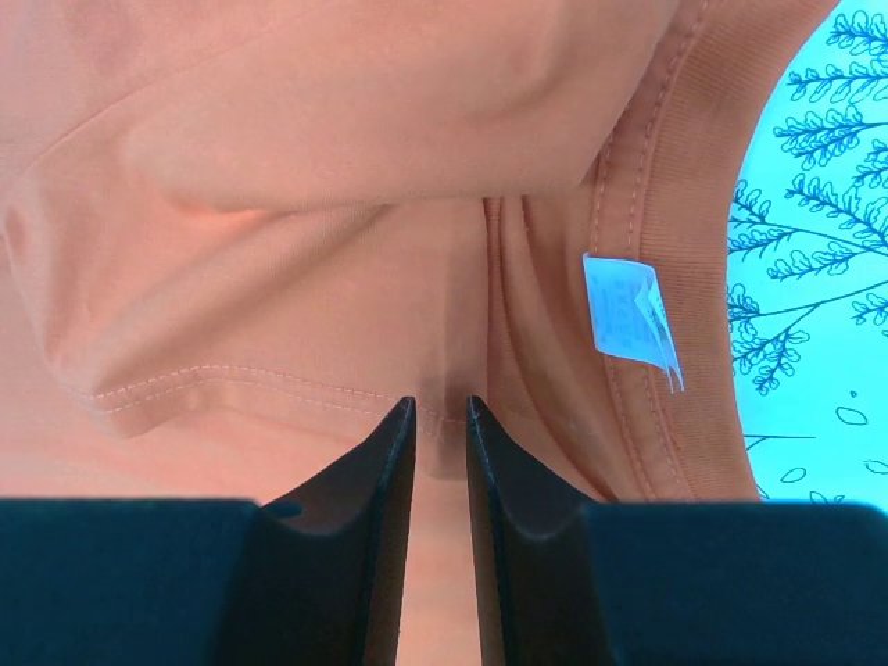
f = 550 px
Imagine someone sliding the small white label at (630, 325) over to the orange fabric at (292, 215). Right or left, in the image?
left
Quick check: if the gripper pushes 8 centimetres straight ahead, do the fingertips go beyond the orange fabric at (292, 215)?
yes
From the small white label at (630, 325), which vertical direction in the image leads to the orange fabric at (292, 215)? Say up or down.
up
